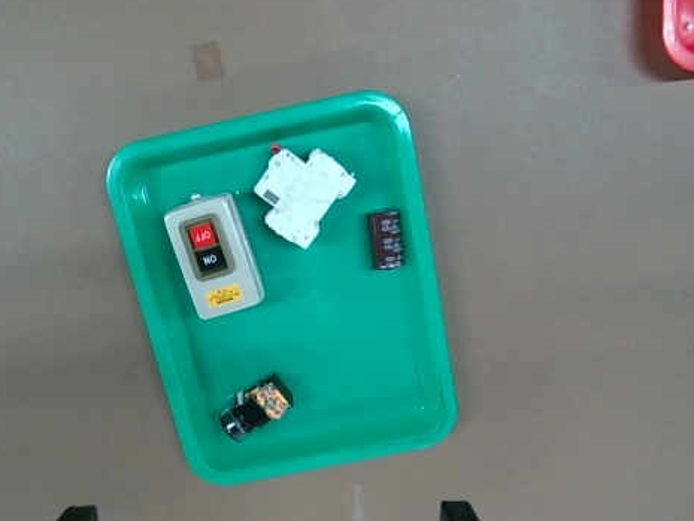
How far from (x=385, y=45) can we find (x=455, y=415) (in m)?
0.341

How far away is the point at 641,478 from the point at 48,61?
691 millimetres

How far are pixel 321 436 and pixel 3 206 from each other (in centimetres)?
36.8

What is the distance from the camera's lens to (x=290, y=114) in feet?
1.602

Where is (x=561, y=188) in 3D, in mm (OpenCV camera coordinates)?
(191, -63, 534)

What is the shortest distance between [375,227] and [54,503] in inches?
17.21

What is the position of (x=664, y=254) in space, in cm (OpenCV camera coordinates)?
(29.3, -0.5, 55.2)

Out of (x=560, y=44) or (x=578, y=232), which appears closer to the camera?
(x=560, y=44)

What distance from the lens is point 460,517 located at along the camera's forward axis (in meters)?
0.135

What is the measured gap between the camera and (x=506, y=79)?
512 millimetres

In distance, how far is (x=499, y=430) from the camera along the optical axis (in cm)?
57.9

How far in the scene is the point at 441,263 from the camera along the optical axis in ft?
1.775

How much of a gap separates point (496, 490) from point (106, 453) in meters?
0.401

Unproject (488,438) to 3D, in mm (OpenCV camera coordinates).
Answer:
(142, 179, 580)

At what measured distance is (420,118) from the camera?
51.4 centimetres

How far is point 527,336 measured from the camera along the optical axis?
0.561 metres

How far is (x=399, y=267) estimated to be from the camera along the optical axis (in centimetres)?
52.1

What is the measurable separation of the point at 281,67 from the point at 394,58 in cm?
9.6

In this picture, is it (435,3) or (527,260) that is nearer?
(435,3)

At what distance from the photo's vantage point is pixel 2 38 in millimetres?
478
